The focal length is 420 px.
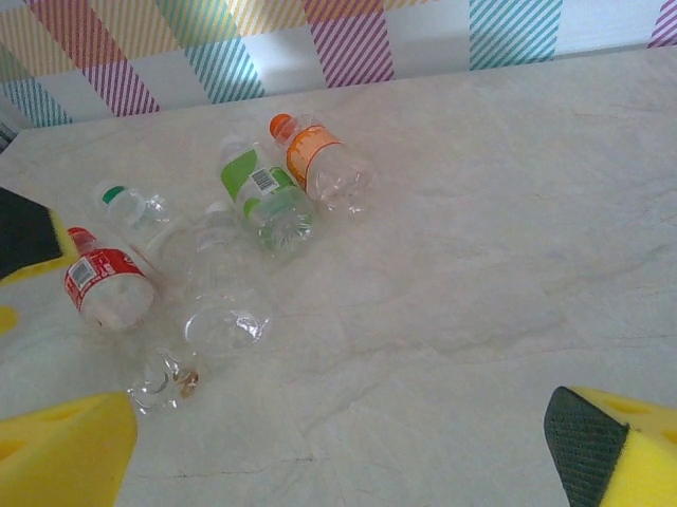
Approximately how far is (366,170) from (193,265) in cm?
19.1

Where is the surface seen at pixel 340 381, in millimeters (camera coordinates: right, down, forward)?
(5, 94, 307)

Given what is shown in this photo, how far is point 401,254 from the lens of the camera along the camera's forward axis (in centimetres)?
35.6

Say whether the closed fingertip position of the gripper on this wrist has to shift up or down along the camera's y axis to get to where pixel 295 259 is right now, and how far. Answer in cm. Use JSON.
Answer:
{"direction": "up", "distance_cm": 3.1}

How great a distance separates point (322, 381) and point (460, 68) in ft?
1.279

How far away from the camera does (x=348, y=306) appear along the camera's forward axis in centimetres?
34.1

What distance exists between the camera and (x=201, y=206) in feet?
1.519

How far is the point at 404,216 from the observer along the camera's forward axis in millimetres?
379

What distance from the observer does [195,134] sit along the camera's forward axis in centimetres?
54.7

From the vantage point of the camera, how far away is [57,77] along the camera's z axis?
23.66 inches

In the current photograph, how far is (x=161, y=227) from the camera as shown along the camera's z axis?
0.374 meters

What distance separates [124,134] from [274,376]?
465mm

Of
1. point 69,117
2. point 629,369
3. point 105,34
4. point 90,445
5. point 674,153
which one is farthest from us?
point 69,117

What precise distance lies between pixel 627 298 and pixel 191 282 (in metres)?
0.360

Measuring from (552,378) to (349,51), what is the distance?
0.410m

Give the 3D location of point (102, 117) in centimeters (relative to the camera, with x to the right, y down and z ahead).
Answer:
(-36.5, -21.7, 65.0)

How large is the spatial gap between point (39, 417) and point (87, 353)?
0.360 m

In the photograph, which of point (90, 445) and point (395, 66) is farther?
point (395, 66)

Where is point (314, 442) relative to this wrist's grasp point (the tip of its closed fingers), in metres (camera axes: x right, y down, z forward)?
(-0.015, 0.095, 0.195)

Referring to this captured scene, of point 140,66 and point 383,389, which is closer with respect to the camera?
point 383,389

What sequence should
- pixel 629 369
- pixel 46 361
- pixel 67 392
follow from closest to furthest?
1. pixel 629 369
2. pixel 67 392
3. pixel 46 361

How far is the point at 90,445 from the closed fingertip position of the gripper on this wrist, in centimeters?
5.0

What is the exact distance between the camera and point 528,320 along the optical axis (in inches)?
11.64

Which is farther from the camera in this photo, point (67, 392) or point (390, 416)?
point (67, 392)

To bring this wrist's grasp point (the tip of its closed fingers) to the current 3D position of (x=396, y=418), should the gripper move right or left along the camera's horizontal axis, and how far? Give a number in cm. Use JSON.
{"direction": "right", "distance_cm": 4.1}

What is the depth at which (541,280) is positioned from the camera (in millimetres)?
310

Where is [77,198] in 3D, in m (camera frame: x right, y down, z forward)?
(-0.334, -0.074, 0.538)
